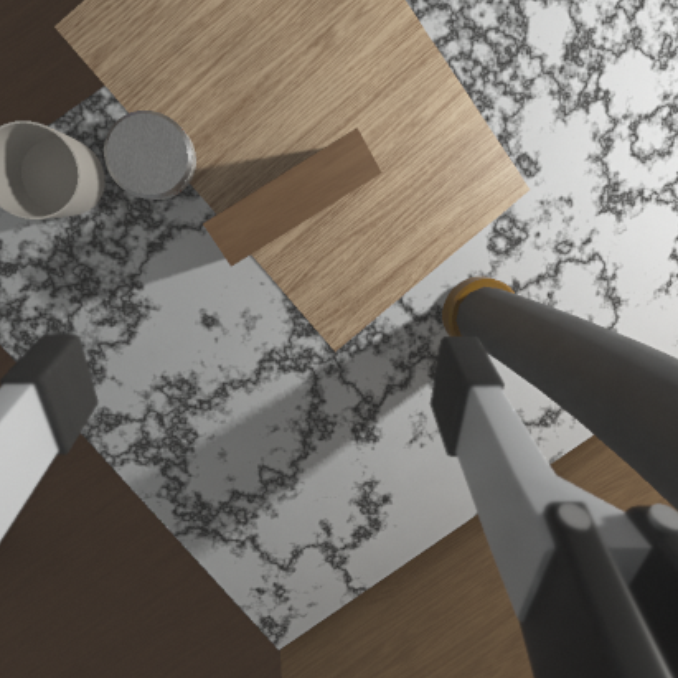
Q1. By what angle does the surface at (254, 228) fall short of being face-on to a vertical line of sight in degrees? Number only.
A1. 0

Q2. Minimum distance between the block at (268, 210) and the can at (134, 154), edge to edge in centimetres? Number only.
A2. 5

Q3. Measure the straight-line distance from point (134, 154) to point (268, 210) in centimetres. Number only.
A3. 16

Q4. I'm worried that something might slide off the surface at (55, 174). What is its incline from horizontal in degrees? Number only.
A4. 0

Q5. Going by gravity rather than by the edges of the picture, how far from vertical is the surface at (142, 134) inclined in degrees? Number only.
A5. 90

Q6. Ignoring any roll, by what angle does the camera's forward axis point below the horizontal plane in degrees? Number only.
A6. 71

